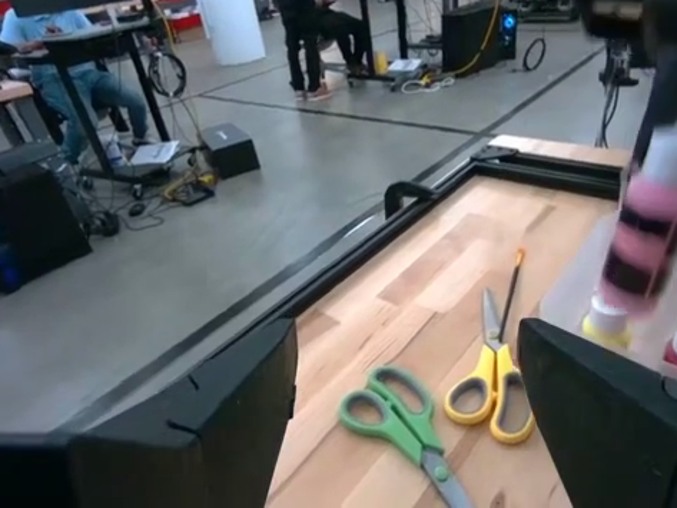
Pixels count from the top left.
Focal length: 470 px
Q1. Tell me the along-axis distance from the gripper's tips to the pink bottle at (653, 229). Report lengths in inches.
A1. 5.0 inches more.

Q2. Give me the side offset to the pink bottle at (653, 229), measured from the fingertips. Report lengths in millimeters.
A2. Roughly 133 millimeters right.

